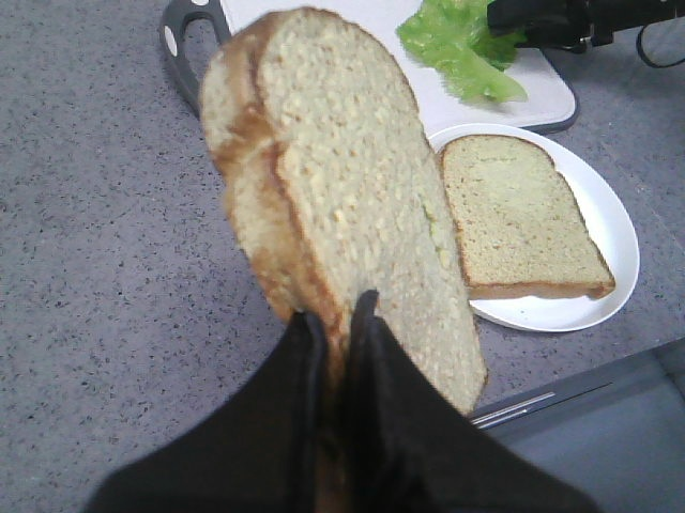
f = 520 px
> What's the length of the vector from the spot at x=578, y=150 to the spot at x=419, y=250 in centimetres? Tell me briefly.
roughly 36.4 centimeters
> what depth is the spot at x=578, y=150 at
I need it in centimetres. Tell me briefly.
Its depth is about 47.0 centimeters.
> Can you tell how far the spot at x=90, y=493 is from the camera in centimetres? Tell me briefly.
Depth: 26.4 centimeters.
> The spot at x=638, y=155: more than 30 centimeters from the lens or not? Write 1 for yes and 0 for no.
1
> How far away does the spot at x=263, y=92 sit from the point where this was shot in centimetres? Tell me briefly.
Roughly 11.6 centimeters from the viewpoint.
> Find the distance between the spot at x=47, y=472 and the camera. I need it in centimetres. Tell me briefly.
26.5 centimeters, roughly.
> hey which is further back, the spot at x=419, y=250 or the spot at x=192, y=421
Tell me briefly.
That's the spot at x=192, y=421.
